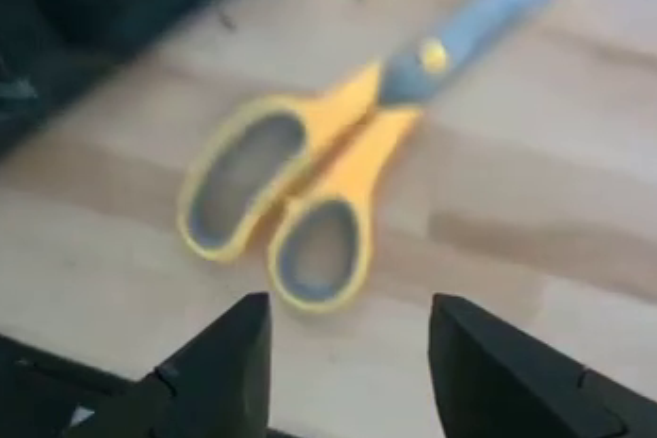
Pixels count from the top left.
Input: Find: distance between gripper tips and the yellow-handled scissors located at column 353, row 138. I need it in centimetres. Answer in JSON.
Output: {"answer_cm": 13.2}
